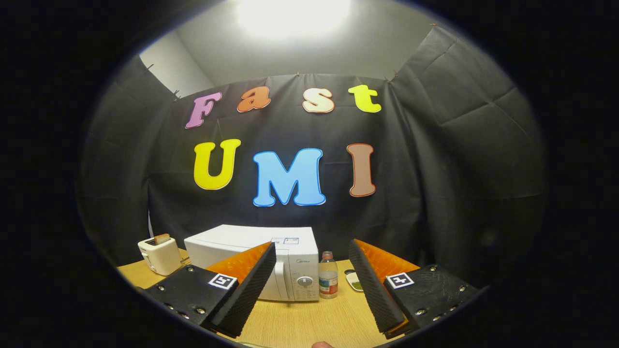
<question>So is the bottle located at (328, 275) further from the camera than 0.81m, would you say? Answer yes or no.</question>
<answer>no</answer>
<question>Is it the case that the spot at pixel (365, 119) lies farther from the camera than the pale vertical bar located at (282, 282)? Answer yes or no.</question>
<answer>yes</answer>
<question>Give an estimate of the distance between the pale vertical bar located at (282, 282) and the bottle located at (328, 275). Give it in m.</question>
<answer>approx. 0.128m</answer>
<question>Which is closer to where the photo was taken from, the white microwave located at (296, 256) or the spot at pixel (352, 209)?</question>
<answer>the white microwave located at (296, 256)</answer>
